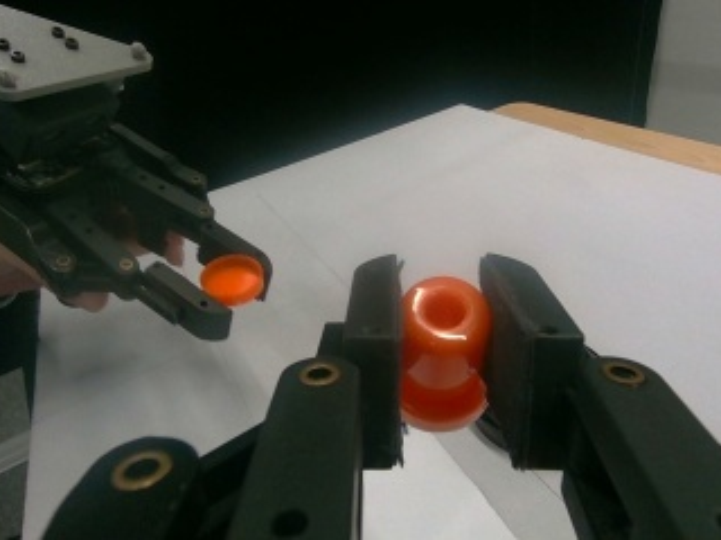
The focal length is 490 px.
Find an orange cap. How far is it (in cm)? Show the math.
Position in the image: (230, 275)
Edges: (201, 280), (262, 280)
Span in the image = 262 - 201 = 61 px
True span ≈ 2.6 cm
Distance from the camera = focal length · true span / span in the image = 490 · 2.6 / 61 = 20.9 cm
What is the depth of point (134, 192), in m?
0.230
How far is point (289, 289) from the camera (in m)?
0.348
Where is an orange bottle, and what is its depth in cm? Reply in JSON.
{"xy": [447, 316], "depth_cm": 9.4}
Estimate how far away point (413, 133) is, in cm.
56.3
